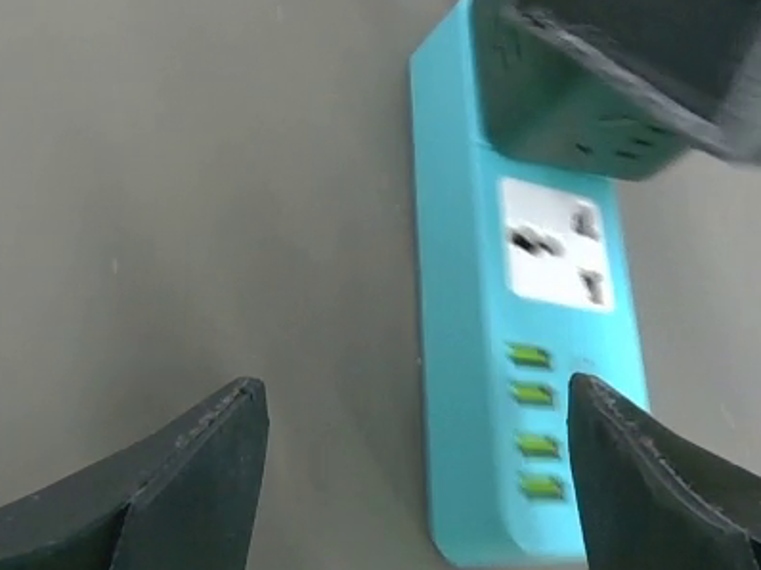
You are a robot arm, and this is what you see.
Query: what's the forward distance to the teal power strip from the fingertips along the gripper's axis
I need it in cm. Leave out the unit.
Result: 4
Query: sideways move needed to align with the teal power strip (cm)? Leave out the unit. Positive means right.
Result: 3
